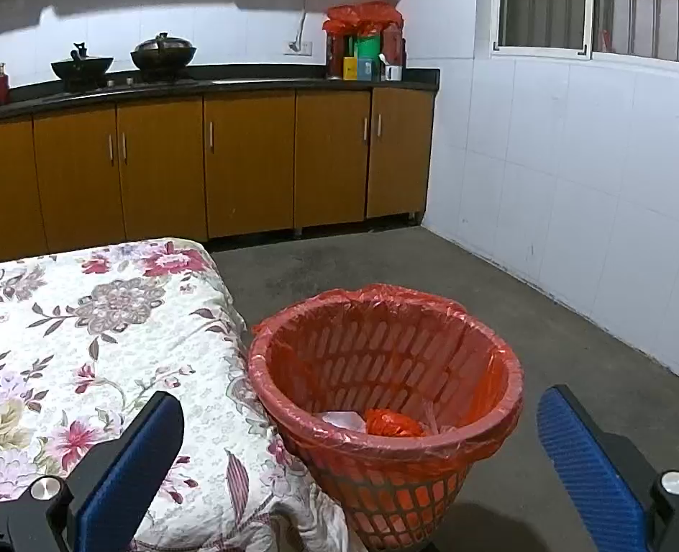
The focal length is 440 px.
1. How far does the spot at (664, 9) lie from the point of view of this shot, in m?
1.102 m
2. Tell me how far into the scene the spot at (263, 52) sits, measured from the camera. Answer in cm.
224.5 cm
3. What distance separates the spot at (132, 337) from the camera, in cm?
46.4 cm
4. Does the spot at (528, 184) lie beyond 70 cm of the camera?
yes
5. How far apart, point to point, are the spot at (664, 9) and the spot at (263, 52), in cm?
202.0 cm
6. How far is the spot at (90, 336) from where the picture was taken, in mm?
457 mm
